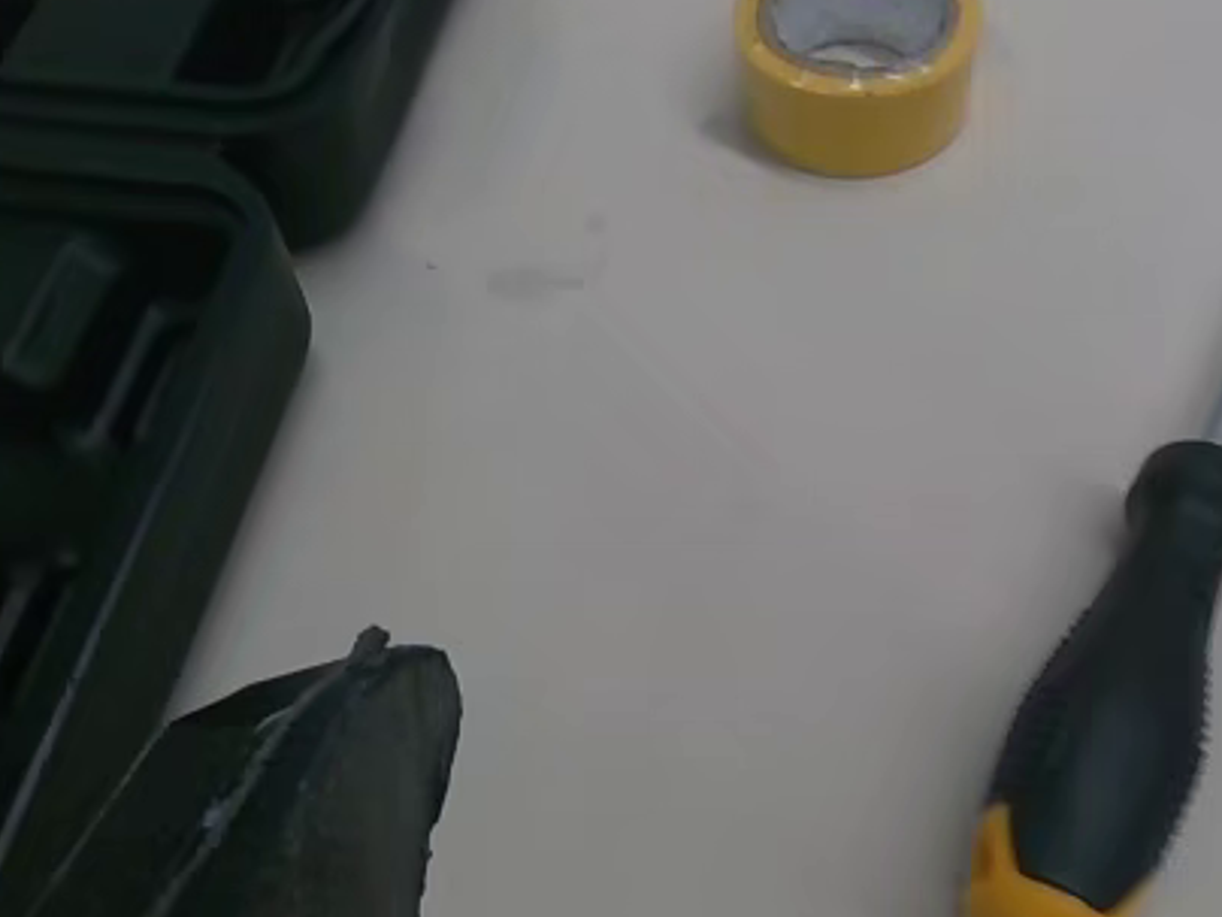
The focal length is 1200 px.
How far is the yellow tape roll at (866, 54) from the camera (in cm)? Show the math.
True span: about 4.3 cm
Edge pixels: (742, 54), (972, 54)
Apparent span = 972 - 742 = 230 px
Distance = focal length * true span / apparent span = 1200 * 4.3 / 230 = 22.4 cm
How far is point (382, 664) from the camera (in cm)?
8.6
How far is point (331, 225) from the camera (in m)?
0.218
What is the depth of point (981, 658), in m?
0.184
